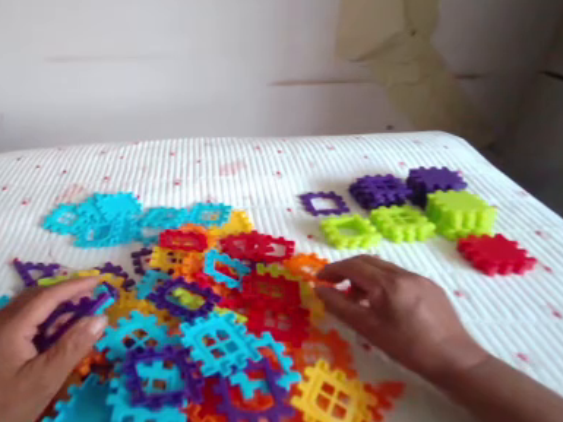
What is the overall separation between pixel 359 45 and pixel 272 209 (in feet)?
3.032

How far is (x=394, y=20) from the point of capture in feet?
3.994

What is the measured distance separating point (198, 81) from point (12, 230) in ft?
3.058

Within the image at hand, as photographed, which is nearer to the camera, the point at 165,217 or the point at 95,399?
the point at 95,399

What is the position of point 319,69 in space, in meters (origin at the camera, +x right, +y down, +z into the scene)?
(0.122, -0.536, 1.313)

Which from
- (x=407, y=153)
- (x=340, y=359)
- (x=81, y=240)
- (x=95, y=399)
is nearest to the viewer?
(x=95, y=399)

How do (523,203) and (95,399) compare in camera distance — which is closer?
(95,399)

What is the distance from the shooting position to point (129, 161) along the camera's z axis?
0.676 meters

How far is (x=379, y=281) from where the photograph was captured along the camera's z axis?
396 millimetres

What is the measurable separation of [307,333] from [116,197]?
0.298 m

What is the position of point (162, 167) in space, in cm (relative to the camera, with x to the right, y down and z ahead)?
(-17.2, -8.0, 66.6)

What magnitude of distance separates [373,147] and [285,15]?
2.350 ft

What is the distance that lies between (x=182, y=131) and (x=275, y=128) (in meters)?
0.292

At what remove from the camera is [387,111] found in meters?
1.496

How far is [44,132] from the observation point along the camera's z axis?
4.338ft

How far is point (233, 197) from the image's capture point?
622mm

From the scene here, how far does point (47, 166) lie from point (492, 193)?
0.610m

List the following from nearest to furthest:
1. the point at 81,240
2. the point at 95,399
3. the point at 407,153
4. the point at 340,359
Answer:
1. the point at 95,399
2. the point at 340,359
3. the point at 81,240
4. the point at 407,153

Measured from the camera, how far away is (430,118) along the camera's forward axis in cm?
146.3

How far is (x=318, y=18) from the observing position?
118.6 centimetres

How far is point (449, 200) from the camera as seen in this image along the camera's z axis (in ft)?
1.873

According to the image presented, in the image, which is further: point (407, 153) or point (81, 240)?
point (407, 153)

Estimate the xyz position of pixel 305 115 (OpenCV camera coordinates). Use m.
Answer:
(0.080, -0.384, 1.422)
